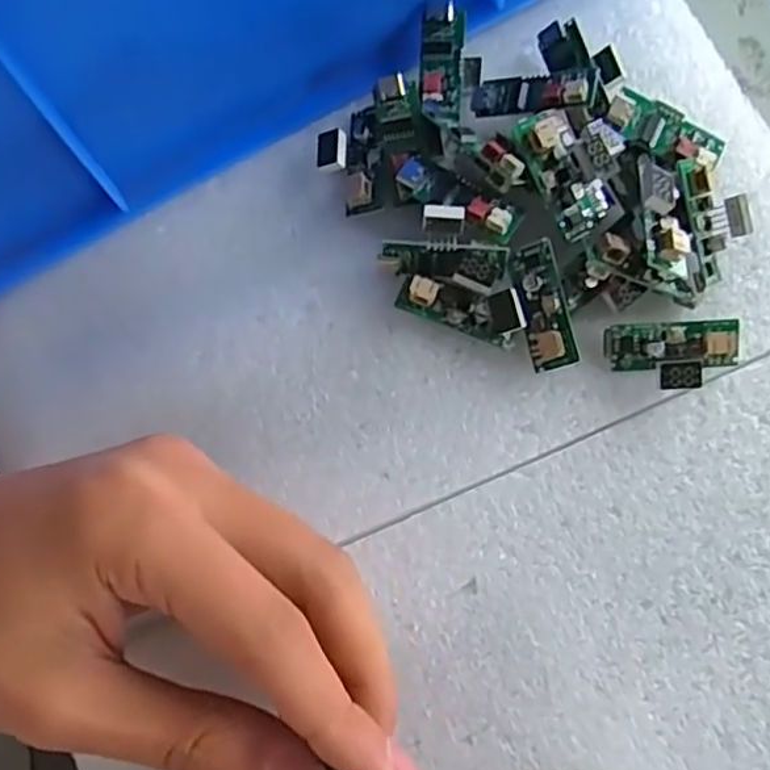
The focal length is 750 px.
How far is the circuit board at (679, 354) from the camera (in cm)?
22.4
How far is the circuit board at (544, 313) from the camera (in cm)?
22.7
